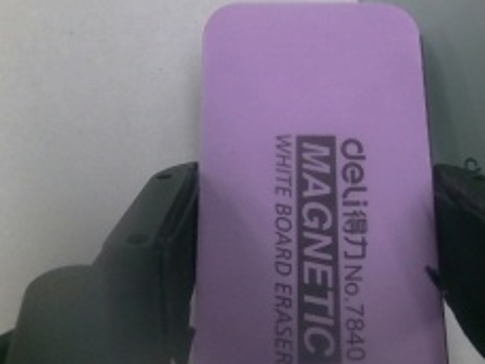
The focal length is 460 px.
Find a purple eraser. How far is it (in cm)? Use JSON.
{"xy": [320, 345], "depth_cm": 7.8}
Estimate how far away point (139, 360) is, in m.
0.071
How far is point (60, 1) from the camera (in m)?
0.137
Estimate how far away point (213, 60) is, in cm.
9.0
